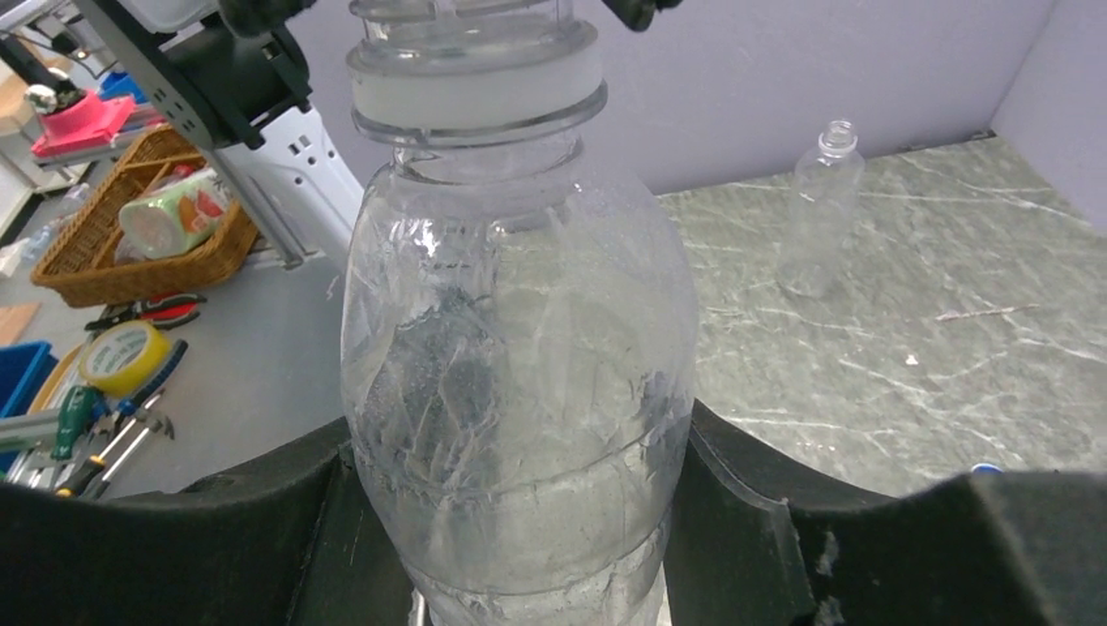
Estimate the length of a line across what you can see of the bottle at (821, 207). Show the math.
Actual size ≈ 6.2 cm
Opposite edges: (790, 201), (852, 213)
Apparent size = √((852 - 790)² + (213 - 201)²) = 63 px
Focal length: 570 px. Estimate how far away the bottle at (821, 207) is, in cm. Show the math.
Distance from the camera = focal length × actual size / apparent size = 570 × 6.2 / 63 = 56.1 cm
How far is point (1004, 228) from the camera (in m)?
0.664
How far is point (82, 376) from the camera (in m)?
0.695
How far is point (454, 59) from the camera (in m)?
0.065
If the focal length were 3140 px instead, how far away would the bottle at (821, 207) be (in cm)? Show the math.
Distance from the camera = focal length × actual size / apparent size = 3140 × 6.2 / 63 = 309.0 cm
